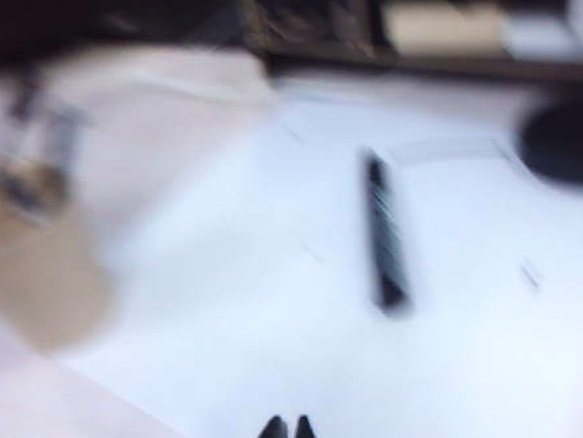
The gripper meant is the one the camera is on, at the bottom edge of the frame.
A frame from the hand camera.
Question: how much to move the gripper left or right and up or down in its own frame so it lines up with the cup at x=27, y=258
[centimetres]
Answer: 14.6 cm left; 9.4 cm down.

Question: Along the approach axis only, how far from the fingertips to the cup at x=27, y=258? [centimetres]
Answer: About 16.0 cm.

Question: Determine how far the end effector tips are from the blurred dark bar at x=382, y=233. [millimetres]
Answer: About 263 mm.

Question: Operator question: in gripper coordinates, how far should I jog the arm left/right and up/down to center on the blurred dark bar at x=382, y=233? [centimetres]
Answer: 2.4 cm right; 12.7 cm down.

